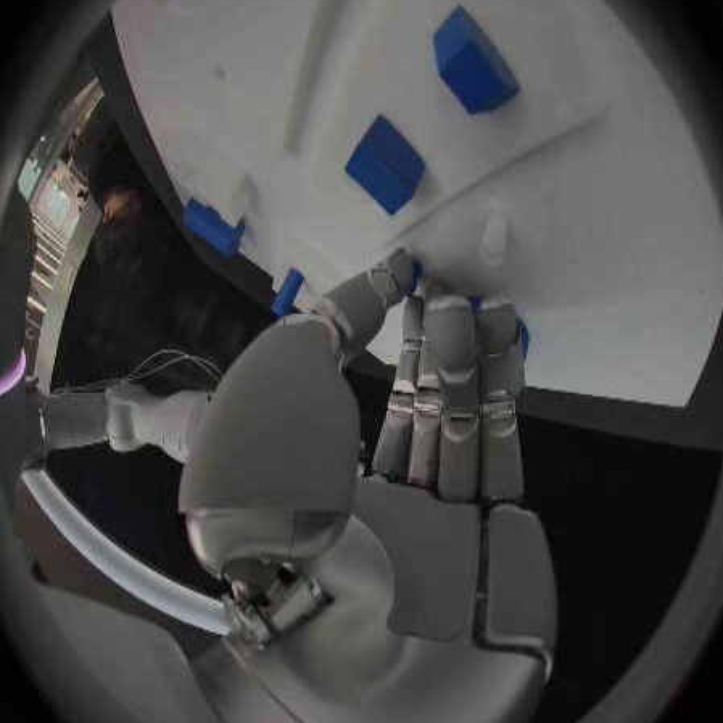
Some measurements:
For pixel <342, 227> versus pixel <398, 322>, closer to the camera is pixel <342, 227>.
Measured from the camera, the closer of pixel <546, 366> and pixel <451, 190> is pixel <451, 190>.
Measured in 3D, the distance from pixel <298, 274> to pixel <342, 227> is 75 millimeters.
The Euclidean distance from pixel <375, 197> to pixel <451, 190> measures 28 millimeters.
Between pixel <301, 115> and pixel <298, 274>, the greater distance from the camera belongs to pixel <298, 274>.
